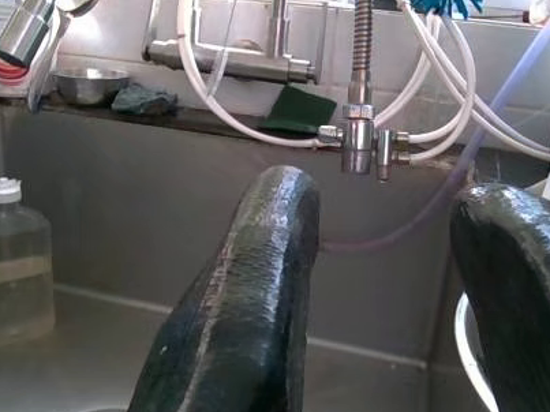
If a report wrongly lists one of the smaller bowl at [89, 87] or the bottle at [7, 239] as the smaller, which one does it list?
the bottle
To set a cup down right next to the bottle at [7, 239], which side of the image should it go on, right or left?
left
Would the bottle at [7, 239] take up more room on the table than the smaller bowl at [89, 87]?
yes
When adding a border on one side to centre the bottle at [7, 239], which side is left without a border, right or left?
right
